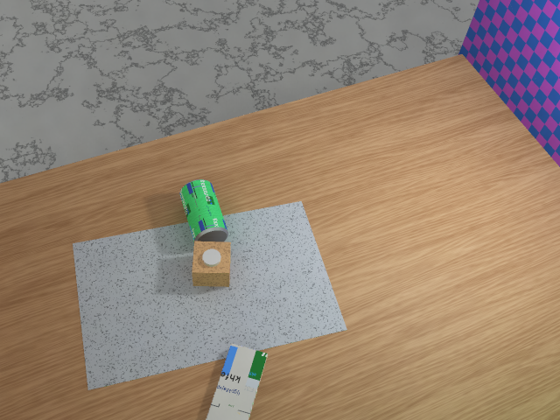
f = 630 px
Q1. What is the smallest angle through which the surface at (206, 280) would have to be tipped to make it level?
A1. 90°

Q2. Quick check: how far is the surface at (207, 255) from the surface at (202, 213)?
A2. 9 cm

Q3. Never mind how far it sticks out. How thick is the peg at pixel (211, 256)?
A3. 3 cm

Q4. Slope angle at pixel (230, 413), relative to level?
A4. 0°

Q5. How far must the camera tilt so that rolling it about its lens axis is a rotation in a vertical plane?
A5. 55°

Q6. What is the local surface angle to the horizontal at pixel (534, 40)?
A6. 90°

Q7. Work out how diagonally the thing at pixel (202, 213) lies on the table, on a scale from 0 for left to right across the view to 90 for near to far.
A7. 71°

